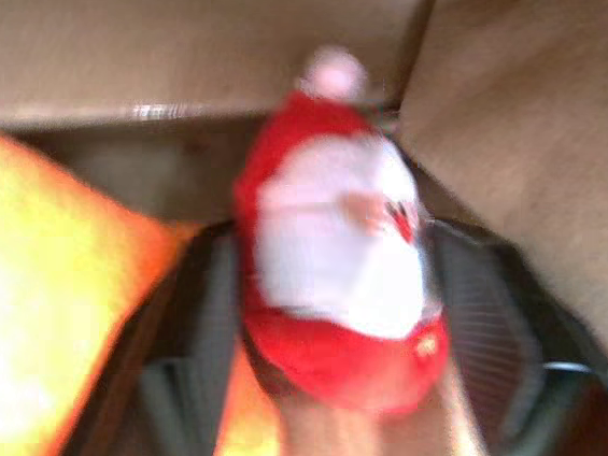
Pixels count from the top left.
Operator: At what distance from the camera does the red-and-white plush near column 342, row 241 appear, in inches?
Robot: 3.6 inches.
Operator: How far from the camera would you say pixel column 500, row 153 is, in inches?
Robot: 3.7 inches.
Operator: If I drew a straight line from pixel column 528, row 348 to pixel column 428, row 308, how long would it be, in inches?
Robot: 1.3 inches.
